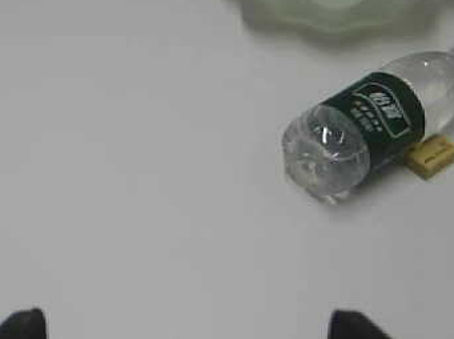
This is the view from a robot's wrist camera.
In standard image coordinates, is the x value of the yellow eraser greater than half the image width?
Yes

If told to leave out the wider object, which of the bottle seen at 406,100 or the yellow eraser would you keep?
The yellow eraser

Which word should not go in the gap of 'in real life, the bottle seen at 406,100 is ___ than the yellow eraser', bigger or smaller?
Smaller

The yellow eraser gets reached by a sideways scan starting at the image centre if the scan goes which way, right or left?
Right

